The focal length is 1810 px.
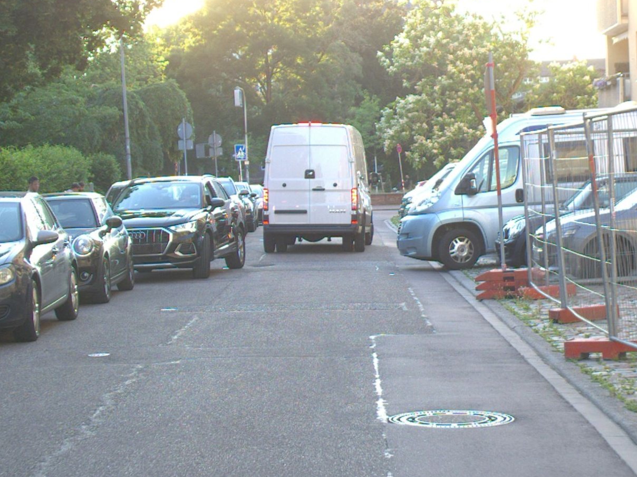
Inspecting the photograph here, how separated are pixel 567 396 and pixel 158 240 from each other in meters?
14.9

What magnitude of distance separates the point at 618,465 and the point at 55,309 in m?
9.38

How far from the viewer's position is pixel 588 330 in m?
17.7

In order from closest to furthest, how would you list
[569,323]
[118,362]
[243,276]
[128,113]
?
[118,362] → [569,323] → [243,276] → [128,113]

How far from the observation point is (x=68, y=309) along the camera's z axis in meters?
19.0

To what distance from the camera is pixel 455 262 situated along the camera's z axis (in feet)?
95.5

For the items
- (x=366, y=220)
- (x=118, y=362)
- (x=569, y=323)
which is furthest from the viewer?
(x=366, y=220)

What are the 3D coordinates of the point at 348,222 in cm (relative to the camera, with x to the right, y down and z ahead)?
(59, -30, 3569)

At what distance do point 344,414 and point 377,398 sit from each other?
3.15 feet

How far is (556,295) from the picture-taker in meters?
21.4

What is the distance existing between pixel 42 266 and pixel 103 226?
19.7 ft

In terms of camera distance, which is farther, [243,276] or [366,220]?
[366,220]

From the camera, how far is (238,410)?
1225 centimetres

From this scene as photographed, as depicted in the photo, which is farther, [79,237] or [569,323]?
[79,237]

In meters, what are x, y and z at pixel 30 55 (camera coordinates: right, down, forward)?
(-5.91, -3.75, 37.29)

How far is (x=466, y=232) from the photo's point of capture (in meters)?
29.1

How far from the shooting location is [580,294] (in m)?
18.0

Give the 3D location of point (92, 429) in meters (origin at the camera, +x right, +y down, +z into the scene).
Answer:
(-1.42, 1.19, 11.41)

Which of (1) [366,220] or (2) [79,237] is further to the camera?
(1) [366,220]

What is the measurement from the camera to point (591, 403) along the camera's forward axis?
1250 cm

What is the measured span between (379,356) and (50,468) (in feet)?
21.1

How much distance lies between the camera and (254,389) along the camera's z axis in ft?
43.8

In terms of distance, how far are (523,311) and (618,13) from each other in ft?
120
